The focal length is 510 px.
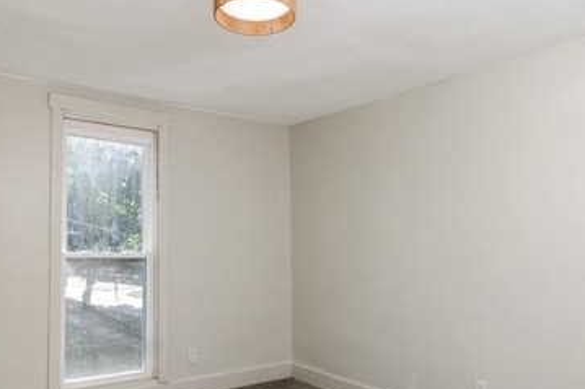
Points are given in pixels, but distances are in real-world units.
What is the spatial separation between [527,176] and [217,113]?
2.55m

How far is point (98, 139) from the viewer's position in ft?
13.0

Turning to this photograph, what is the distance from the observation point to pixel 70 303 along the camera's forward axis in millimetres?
3686

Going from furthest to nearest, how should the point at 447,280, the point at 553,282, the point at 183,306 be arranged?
the point at 183,306 > the point at 447,280 > the point at 553,282

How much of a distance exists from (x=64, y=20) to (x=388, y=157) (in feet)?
7.94

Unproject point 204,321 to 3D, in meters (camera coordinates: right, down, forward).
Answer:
(-0.77, 1.11, 4.29)

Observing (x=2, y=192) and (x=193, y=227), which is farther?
(x=193, y=227)

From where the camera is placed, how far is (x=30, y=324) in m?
3.41

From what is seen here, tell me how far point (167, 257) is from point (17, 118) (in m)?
1.49

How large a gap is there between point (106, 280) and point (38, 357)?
2.44 feet

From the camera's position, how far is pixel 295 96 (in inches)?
160

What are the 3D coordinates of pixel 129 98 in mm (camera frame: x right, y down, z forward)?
(-1279, -736, 4034)

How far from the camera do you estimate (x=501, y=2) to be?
8.51ft

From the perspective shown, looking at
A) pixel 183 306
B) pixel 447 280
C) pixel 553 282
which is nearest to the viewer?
pixel 553 282

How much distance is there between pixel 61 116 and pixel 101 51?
86cm

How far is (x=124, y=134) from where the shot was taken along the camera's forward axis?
4.07 m

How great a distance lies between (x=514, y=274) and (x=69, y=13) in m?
2.91

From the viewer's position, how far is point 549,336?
2.99 meters

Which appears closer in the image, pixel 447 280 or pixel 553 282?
pixel 553 282

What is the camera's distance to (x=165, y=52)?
3131mm

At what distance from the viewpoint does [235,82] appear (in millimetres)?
3707

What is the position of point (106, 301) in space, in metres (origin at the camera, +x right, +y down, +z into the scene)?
(-1.46, 0.85, 3.86)

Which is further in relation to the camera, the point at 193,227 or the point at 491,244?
the point at 193,227
